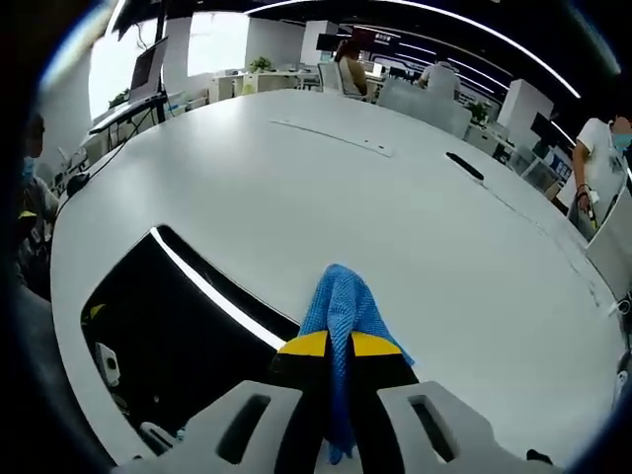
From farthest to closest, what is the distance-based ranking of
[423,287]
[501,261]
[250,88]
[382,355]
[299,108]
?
[250,88] > [299,108] > [501,261] > [423,287] > [382,355]

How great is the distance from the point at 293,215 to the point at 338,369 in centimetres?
15.8

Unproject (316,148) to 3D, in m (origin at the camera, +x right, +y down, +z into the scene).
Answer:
(-0.019, -0.159, 0.338)

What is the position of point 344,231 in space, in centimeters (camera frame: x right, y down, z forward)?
(1.7, -0.8, 20.5)

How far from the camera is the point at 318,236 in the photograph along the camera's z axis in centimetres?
19.6

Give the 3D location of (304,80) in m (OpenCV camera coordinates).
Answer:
(-0.467, -3.269, 3.341)

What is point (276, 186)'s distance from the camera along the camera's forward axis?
245 mm

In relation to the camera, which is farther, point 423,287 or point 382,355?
point 423,287

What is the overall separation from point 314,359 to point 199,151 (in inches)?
15.03

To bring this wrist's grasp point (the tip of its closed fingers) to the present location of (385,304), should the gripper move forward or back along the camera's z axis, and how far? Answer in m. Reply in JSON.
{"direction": "forward", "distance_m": 0.028}

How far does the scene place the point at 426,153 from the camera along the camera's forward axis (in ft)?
1.38

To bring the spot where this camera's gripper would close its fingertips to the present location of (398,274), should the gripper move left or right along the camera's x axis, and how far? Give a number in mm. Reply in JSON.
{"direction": "right", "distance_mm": 52}

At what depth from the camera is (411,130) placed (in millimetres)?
553

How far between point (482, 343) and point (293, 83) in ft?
15.66

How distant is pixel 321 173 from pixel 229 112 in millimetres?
489

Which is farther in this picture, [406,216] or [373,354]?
[406,216]

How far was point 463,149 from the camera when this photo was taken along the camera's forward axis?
1.839ft

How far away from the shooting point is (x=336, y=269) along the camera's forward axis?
146mm

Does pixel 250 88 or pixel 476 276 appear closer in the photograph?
pixel 476 276

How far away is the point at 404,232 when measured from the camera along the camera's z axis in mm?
217

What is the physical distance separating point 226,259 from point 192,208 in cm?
9.3

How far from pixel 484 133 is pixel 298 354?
3.02m

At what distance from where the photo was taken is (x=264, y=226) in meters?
0.20

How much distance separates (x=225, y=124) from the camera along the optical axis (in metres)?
0.41

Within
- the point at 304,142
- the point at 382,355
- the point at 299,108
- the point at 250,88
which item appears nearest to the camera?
the point at 382,355

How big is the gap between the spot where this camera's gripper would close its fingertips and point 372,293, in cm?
4.3

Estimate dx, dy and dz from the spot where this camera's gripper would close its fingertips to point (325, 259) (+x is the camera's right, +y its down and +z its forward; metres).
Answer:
(-0.013, -0.039, 0.051)
